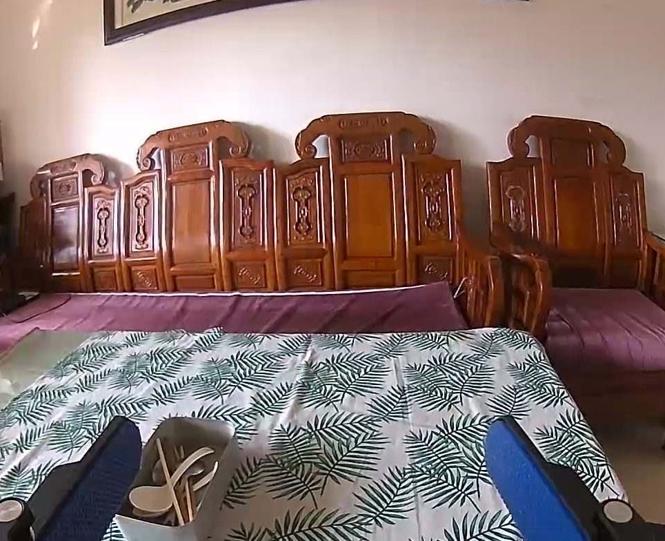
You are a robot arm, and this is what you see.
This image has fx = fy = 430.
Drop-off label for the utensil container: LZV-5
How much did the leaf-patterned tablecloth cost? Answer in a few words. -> Can't tell from the photo
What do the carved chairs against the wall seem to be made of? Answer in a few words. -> Polished brown wood
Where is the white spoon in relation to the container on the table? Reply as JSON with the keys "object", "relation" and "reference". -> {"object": "white spoon", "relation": "in", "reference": "container"}
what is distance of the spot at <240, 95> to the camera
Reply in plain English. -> That's 160.2 centimetres.
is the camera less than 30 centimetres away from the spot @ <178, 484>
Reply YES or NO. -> NO.
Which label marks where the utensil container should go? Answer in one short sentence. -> The utensil container should go to LZV-5.
